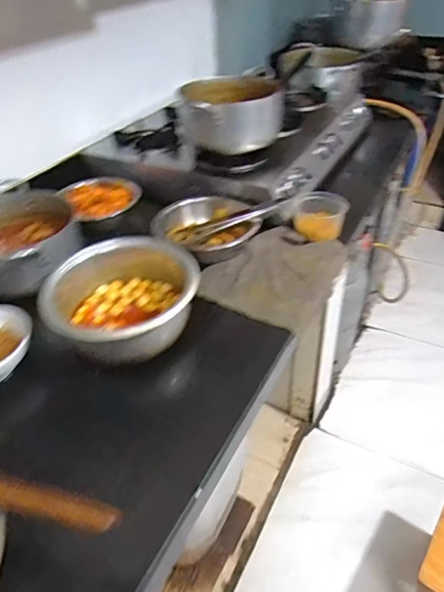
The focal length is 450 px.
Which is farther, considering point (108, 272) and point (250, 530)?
point (250, 530)

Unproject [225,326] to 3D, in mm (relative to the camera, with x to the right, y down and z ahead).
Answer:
(8, 66, 968)

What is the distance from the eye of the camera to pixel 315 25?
2037 millimetres

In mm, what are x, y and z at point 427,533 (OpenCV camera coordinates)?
(592, 683, 1289)

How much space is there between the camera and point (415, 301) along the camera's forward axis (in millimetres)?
2022

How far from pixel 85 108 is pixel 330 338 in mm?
1153

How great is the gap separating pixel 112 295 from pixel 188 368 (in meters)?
0.232

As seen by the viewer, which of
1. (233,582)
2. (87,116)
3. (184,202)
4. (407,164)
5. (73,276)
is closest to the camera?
(73,276)

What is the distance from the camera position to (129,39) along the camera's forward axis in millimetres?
1461

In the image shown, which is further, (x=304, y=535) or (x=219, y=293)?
(x=304, y=535)

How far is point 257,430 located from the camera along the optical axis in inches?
61.96

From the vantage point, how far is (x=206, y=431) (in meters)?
0.995

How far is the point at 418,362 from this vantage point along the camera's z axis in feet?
5.955

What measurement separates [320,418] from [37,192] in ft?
4.025

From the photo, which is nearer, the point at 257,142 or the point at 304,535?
the point at 257,142

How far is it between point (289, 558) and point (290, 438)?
1.240ft

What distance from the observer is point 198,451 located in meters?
0.986

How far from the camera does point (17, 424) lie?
86.7 cm

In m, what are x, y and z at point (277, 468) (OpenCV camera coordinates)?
(0.184, 0.571, 1.486)

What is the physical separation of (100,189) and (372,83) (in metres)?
1.382

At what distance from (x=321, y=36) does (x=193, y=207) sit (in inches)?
56.99

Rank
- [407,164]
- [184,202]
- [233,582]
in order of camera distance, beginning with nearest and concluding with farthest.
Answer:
[184,202] → [233,582] → [407,164]

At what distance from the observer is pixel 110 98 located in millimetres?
1543
